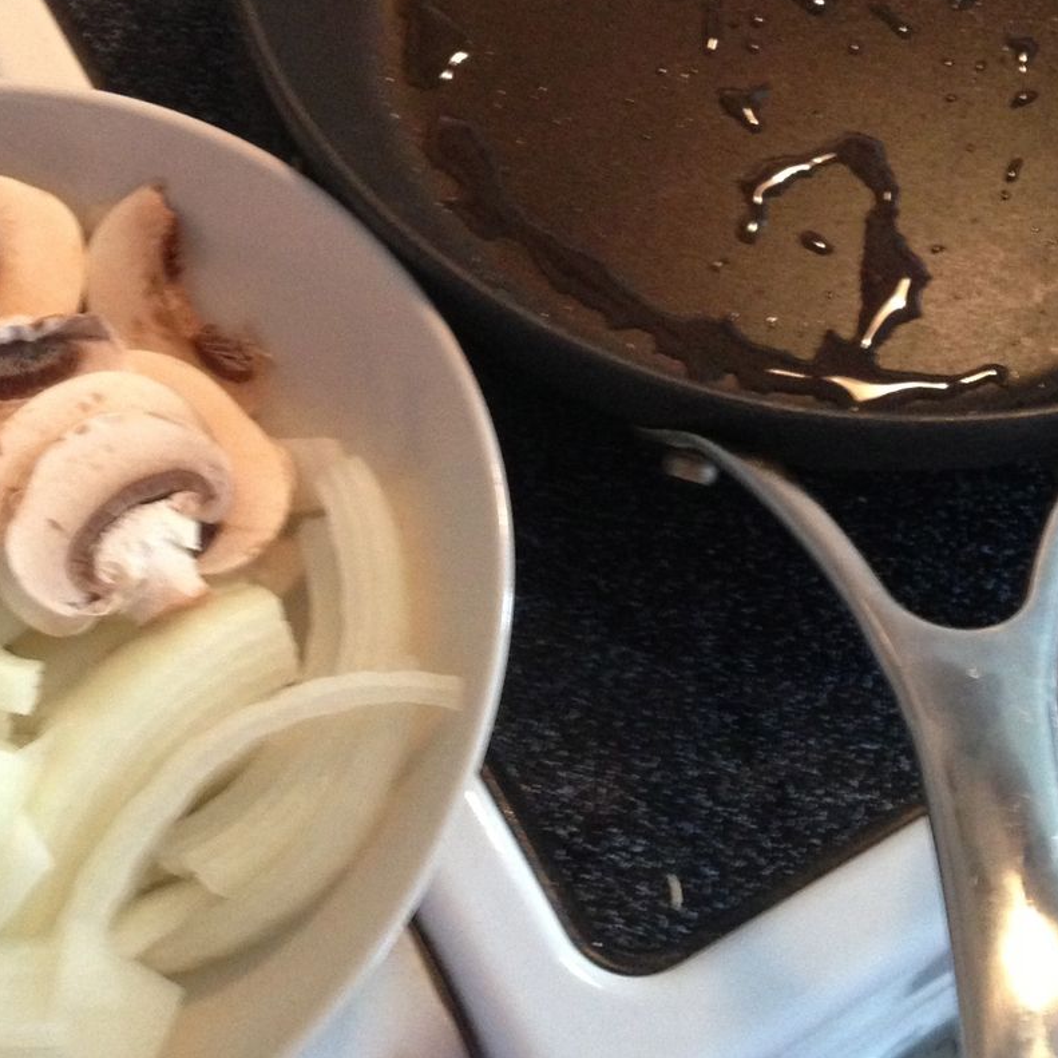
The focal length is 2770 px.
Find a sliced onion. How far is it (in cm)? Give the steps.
Pixel: (331, 648)
Endpoints: (226, 890), (381, 488)
Span in the image = √((381 − 226)² + (890 − 488)²) = 431 px
Physical span ≈ 7.2 cm
Depth = focal length × physical span ÷ span in the image = 2770 × 7.2 ÷ 431 = 46.3 cm
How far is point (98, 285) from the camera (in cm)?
49.6
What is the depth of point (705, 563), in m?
0.51
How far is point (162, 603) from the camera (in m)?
0.46
